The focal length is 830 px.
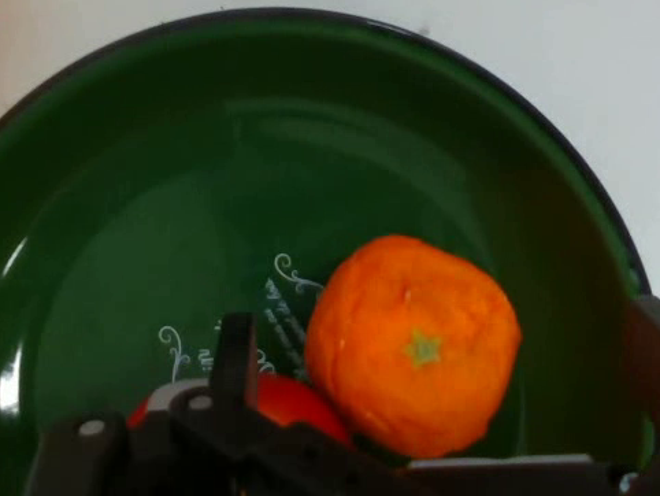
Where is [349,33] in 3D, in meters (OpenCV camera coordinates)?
(0.006, -0.065, 0.249)

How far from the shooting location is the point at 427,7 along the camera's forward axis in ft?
0.92

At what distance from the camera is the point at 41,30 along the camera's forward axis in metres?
0.29

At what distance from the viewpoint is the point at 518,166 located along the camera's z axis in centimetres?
25.8

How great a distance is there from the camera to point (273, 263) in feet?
0.90

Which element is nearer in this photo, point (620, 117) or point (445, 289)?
point (445, 289)

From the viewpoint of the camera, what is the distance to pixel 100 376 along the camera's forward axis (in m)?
0.27

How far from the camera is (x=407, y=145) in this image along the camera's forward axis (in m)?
0.27

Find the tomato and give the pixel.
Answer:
(275, 404)

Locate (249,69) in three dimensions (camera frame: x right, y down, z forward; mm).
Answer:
(-25, -57, 261)

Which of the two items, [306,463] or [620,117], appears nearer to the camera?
[306,463]

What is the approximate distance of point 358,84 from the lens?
0.859 feet

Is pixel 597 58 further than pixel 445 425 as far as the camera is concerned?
Yes

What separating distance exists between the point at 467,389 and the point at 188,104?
127 mm

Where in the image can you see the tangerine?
(414,343)

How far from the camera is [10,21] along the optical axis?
0.29 metres

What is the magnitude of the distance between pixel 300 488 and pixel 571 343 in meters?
0.17

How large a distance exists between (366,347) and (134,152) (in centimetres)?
10.7

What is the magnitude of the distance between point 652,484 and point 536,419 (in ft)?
0.55
